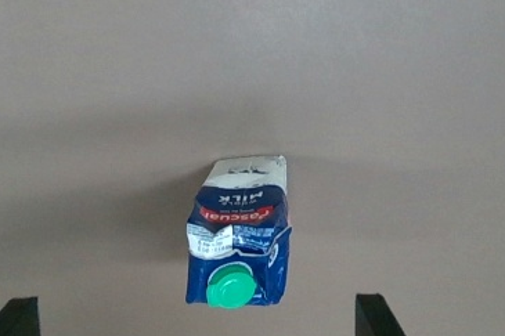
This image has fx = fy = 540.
Prompt: Is the green cap at a distance of less than 10 centimeters from the tips of the gripper fingers?
[A] Yes
[B] No
Response: B

